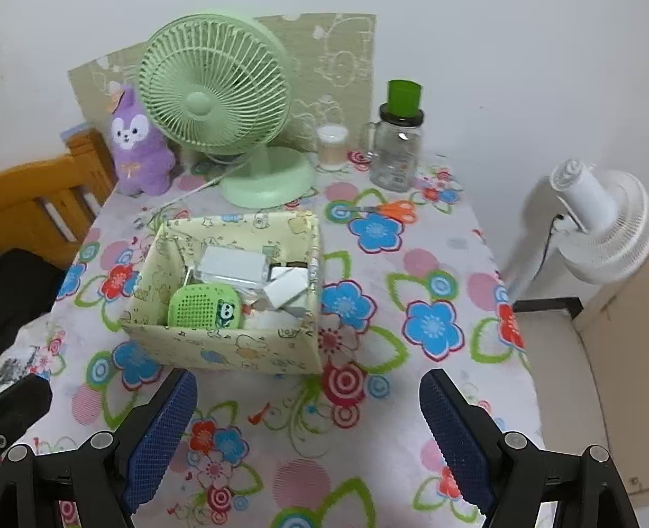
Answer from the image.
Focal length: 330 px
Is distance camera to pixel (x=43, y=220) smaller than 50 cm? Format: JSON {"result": false}
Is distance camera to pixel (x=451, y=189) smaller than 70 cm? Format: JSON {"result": true}
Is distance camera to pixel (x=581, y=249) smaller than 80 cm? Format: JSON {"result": true}
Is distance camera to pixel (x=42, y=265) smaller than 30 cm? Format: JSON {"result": false}
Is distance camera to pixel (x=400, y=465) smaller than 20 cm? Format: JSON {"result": false}
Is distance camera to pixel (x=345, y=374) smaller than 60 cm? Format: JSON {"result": true}
